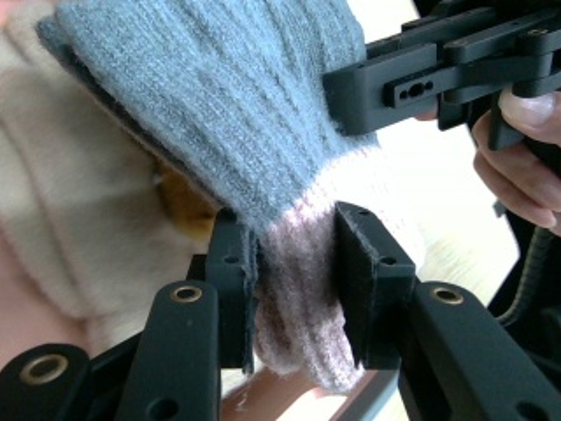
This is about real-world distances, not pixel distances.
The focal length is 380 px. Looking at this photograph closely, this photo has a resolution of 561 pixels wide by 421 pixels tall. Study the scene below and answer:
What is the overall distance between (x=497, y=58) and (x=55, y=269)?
0.591 feet

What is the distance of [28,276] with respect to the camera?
15.8 cm

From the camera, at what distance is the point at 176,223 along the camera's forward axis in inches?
6.39

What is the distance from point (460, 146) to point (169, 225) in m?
0.542

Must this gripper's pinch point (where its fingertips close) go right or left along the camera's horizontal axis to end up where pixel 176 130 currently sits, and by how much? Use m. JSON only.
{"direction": "left", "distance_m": 0.027}

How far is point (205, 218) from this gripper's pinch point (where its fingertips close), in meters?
0.061

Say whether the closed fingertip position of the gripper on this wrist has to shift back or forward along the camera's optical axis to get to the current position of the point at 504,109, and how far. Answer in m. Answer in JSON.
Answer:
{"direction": "forward", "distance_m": 0.040}

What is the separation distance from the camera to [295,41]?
10.9 cm

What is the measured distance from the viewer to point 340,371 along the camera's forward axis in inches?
3.75

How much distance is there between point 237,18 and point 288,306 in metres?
0.074

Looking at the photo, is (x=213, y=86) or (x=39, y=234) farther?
(x=39, y=234)

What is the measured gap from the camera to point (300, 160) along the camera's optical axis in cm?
9.9

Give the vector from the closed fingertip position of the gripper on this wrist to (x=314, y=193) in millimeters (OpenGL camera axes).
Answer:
(5, 12, 15)

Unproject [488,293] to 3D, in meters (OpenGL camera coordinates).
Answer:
(0.264, -0.106, -0.498)

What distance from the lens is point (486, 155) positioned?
0.651ft

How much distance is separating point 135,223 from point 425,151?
0.425 m

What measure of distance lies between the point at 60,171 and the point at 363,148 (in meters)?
0.117

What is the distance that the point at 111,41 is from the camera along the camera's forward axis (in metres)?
0.080

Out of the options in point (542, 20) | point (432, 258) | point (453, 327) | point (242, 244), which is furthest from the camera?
point (432, 258)

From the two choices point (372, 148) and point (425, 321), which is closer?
point (425, 321)

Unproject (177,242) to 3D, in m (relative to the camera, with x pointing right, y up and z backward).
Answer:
(-0.044, -0.014, -0.161)

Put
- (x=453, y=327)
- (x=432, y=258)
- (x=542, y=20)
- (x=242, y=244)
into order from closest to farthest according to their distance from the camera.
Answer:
(x=453, y=327)
(x=242, y=244)
(x=542, y=20)
(x=432, y=258)

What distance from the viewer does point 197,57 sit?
90mm

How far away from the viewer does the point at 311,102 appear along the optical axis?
0.363 ft

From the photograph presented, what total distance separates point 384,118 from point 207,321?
0.337 ft

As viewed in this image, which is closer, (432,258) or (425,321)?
(425,321)

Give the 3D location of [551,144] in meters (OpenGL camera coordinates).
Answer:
(0.126, 0.031, -0.184)
